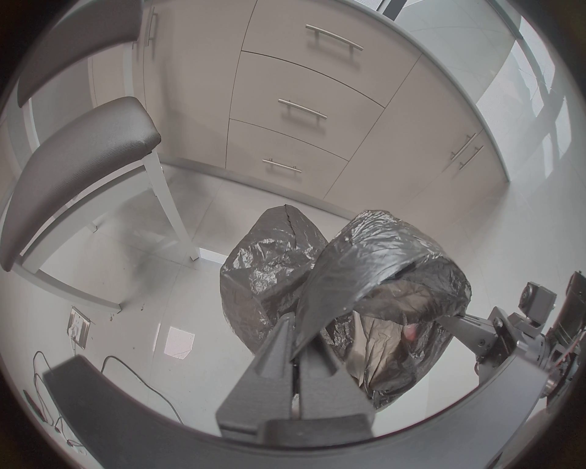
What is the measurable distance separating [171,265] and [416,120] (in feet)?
3.120

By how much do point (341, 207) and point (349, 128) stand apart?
0.421 meters

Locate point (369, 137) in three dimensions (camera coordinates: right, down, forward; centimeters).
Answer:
(25.7, -32.6, 44.4)

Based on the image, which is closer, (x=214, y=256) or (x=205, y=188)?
(x=214, y=256)

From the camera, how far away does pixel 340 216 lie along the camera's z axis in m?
0.869

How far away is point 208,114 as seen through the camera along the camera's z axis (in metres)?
0.423

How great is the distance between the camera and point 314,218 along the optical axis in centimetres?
79.1

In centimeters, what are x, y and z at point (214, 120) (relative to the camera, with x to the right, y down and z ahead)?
(-27.4, -40.1, 44.3)

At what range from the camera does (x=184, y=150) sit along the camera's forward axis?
0.542 m

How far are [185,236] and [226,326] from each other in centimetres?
30.1

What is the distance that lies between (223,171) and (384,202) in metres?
0.773

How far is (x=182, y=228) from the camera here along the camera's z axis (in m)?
0.356

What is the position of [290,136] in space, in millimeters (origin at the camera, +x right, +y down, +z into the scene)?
(-7, -337, 487)

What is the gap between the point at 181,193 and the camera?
2.009 feet

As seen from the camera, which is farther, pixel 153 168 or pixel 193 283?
pixel 193 283

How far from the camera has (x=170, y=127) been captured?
0.448 metres

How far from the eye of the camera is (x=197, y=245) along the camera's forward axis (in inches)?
20.92

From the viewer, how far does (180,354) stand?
33.6 centimetres

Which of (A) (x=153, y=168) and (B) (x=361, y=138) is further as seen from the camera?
(B) (x=361, y=138)

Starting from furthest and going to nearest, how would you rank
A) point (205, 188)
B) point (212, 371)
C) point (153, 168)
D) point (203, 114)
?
point (205, 188) > point (203, 114) > point (212, 371) > point (153, 168)

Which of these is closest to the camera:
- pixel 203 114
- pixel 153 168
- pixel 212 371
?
pixel 153 168

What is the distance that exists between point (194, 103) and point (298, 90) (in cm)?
35.3

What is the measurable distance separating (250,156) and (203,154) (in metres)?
0.207
